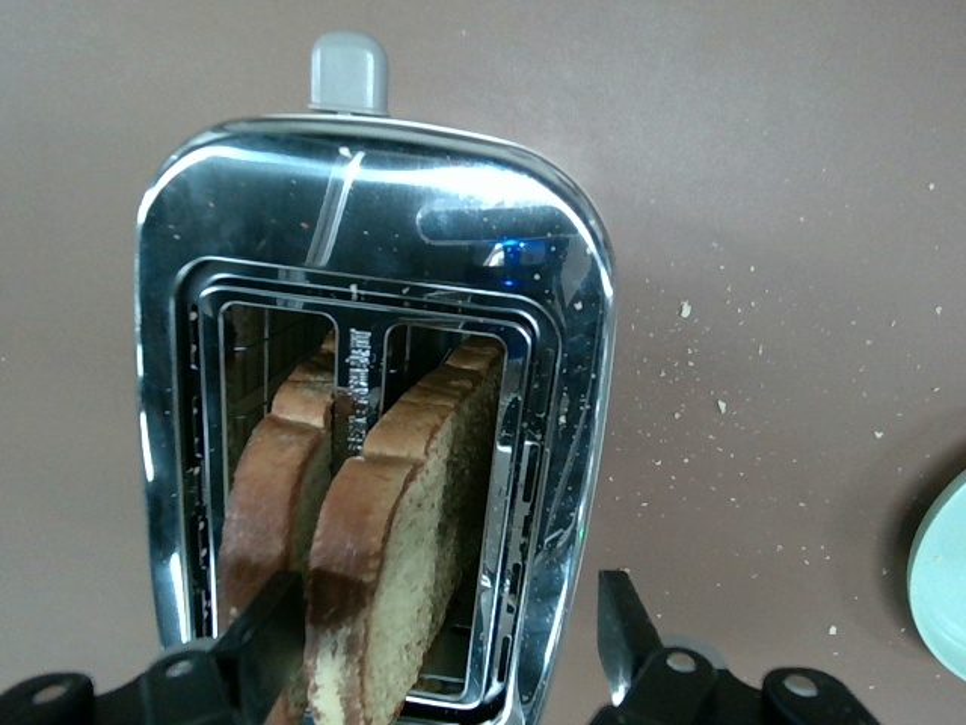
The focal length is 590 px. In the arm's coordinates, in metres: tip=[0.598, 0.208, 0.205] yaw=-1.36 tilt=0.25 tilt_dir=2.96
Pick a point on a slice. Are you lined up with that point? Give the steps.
Slice: pixel (403, 509)
Going straight down, the gripper lands at: (474, 487)
Offset right in the image ≈ -0.013 m
Offset up in the image ≈ 0.025 m, after correcting for the viewing angle (in raw pixels, the point is below the landing spot)
Image right, in the arm's axes = (cos(yaw), sin(yaw)) = (cos(-1.36), sin(-1.36)) = (0.209, -0.978)
Image up, in the arm's axes = (-sin(yaw), cos(yaw)) = (0.978, 0.209)
Move = offset right · image right + offset up · image up = -0.013 · (0.209, -0.978) + 0.025 · (0.978, 0.209) = (0.022, 0.018) m
Target = tip + move = (0.598, 0.208) + (0.022, 0.018) = (0.620, 0.226) m
Length of the move = √(0.022² + 0.018²) = 0.028 m
Lined up (within 0.02 m)? 0.028 ≥ 0.02, so no
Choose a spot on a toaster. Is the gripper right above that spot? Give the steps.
Toaster: pixel (356, 227)
Going straight down, the gripper lands at: (474, 487)
Offset right in the image ≈ -0.028 m
Offset up in the image ≈ 0.098 m
Image right, in the arm's axes = (cos(yaw), sin(yaw)) = (cos(-1.36), sin(-1.36)) = (0.209, -0.978)
Image up, in the arm's axes = (-sin(yaw), cos(yaw)) = (0.978, 0.209)
Move = offset right · image right + offset up · image up = -0.028 · (0.209, -0.978) + 0.098 · (0.978, 0.209) = (0.090, 0.048) m
Target = tip + move = (0.598, 0.208) + (0.090, 0.048) = (0.688, 0.256) m
Length of the move = √(0.090² + 0.048²) = 0.102 m
Lined up (within 0.02 m)? 0.102 ≥ 0.02, so no
